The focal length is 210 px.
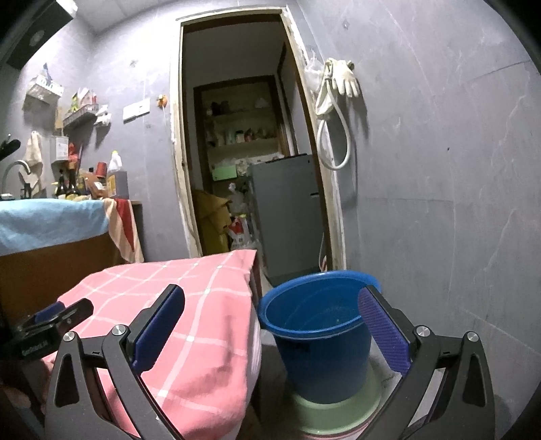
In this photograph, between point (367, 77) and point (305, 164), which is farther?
point (305, 164)

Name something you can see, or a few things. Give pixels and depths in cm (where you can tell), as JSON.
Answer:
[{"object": "blue bucket", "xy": [315, 322], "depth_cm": 54.0}, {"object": "pale green basin", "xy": [335, 407]}]

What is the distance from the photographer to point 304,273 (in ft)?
4.65

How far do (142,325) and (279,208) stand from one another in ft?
4.20

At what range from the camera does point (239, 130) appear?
6.966 ft

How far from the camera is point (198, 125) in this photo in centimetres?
200.7

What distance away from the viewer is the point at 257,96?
207.2cm

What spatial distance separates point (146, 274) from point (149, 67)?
1144 mm

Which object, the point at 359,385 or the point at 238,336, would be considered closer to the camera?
the point at 238,336

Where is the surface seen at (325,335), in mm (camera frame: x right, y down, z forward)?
(89, 173, 287)

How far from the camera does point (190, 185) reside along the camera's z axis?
0.95 meters

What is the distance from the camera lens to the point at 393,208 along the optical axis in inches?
27.15

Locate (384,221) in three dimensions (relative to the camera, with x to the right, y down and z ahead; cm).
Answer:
(48.0, -1.7, 76.8)

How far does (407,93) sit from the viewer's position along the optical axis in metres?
0.44

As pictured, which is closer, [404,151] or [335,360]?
[335,360]

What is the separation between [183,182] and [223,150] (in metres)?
1.35

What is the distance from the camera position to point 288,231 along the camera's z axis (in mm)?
1360

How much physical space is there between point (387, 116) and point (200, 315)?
80.8 centimetres
